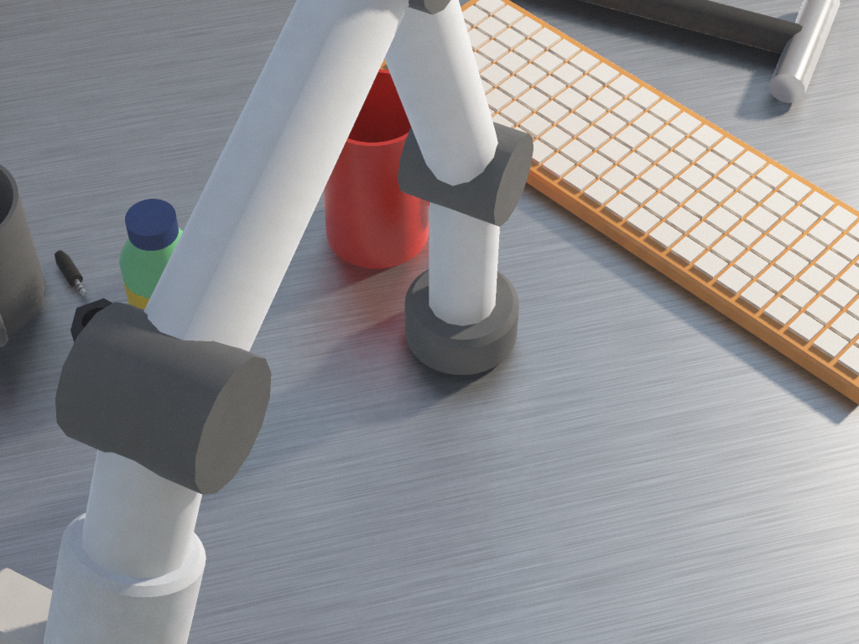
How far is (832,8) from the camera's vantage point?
3.838 ft

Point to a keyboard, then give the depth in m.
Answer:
(678,190), 1.054 m

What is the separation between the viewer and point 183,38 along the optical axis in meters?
1.18

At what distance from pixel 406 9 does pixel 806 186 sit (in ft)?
1.62

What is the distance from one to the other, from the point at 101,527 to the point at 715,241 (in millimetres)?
562

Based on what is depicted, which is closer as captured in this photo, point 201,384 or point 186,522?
point 201,384

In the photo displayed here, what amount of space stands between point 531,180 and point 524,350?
146mm

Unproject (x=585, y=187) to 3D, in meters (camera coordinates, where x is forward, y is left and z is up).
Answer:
(1.058, -0.107, 0.093)

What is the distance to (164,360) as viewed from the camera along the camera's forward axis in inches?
21.77

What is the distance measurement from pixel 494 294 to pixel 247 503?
7.82 inches

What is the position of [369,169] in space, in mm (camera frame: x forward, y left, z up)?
(958, 37, 95)

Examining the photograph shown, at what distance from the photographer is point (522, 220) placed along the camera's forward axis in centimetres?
106.0

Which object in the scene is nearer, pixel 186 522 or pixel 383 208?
pixel 186 522

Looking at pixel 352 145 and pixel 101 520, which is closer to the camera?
pixel 101 520

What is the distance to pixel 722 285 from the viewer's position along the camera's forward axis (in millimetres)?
1003

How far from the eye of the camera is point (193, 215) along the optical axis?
1.944 ft

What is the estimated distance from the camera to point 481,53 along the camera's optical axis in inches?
45.07

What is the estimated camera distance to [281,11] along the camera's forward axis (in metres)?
1.20
